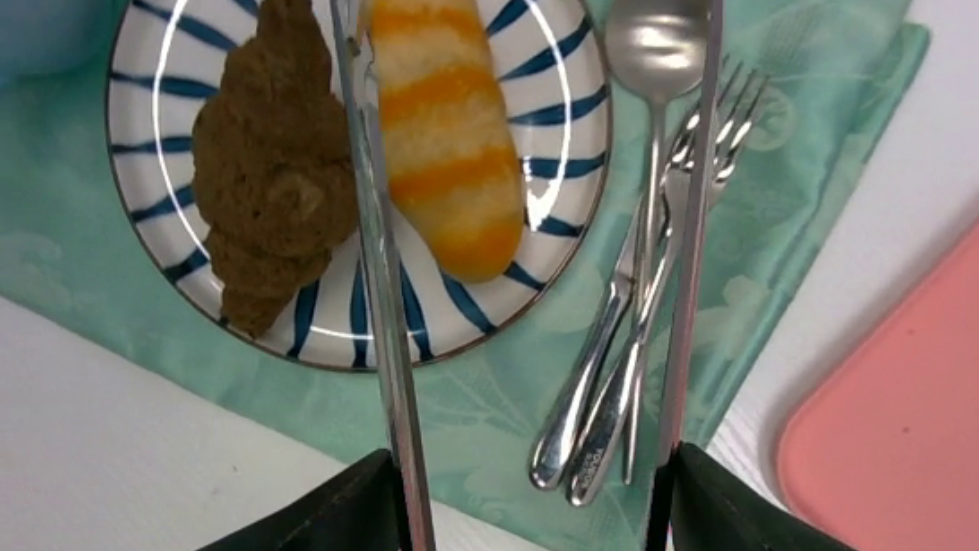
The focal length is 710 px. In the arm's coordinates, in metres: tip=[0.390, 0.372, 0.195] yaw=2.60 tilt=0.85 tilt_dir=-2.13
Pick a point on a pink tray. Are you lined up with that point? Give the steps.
Pink tray: at (961, 451)
Going straight down, the gripper lands at: (543, 403)
Offset right in the image: about 0.184 m
Offset up in the image: about -0.025 m
Image right, in the arm's axes = (cos(yaw), sin(yaw)) = (cos(2.60), sin(2.60)) = (-0.857, 0.516)
Image up, in the arm's axes = (-sin(yaw), cos(yaw)) = (-0.516, -0.857)
Move = offset right * image right + offset up * image up = 0.184 * (-0.857, 0.516) + (-0.025) * (-0.516, -0.857) = (-0.145, 0.116) m
New position = tip + move = (0.390, 0.372) + (-0.145, 0.116) = (0.245, 0.488) m
Distance to move = sqrt((-0.145)^2 + 0.116^2) = 0.186 m
Lined up (within 0.02 m)? 0.186 >= 0.02, so no
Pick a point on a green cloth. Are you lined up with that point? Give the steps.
Green cloth: at (814, 6)
Going straight down, the gripper lands at: (543, 403)
Offset right in the image: about 0.113 m
Offset up in the image: about 0.161 m
Image right, in the arm's axes = (cos(yaw), sin(yaw)) = (cos(2.60), sin(2.60)) = (-0.857, 0.516)
Image up, in the arm's axes = (-sin(yaw), cos(yaw)) = (-0.516, -0.857)
Move = offset right * image right + offset up * image up = 0.113 * (-0.857, 0.516) + 0.161 * (-0.516, -0.857) = (-0.180, -0.080) m
New position = tip + move = (0.390, 0.372) + (-0.180, -0.080) = (0.210, 0.292) m
Distance to move = sqrt((-0.180)^2 + (-0.080)^2) = 0.197 m
Lined up (within 0.02 m)? 0.197 >= 0.02, so no
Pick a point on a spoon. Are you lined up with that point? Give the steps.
Spoon: at (658, 11)
Going straight down, the gripper lands at: (543, 403)
Offset right in the image: about 0.048 m
Offset up in the image: about 0.155 m
Image right, in the arm's axes = (cos(yaw), sin(yaw)) = (cos(2.60), sin(2.60)) = (-0.857, 0.516)
Image up, in the arm's axes = (-sin(yaw), cos(yaw)) = (-0.516, -0.857)
Move = offset right * image right + offset up * image up = 0.048 * (-0.857, 0.516) + 0.155 * (-0.516, -0.857) = (-0.121, -0.108) m
New position = tip + move = (0.390, 0.372) + (-0.121, -0.108) = (0.269, 0.264) m
Distance to move = sqrt((-0.121)^2 + (-0.108)^2) = 0.162 m
Lined up (within 0.02 m)? 0.162 >= 0.02, so no
